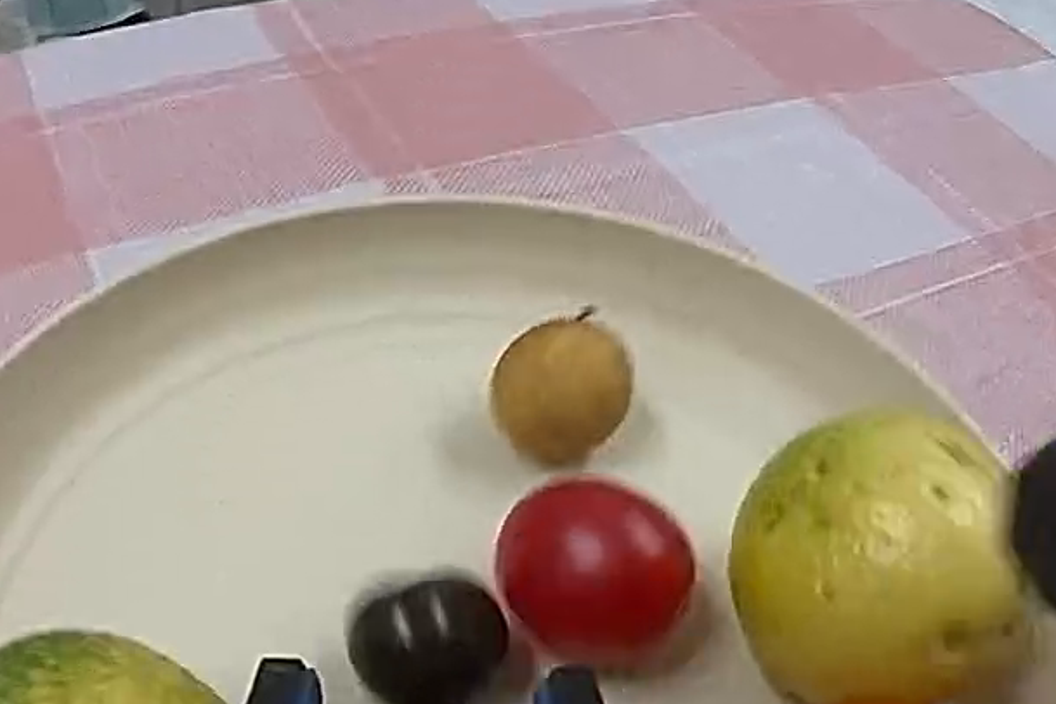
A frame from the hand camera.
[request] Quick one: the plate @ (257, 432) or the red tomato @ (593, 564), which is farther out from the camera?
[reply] The plate
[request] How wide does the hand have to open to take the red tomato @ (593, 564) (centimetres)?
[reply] About 2.9 cm
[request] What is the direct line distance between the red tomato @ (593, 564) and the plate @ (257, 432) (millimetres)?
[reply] About 73 mm
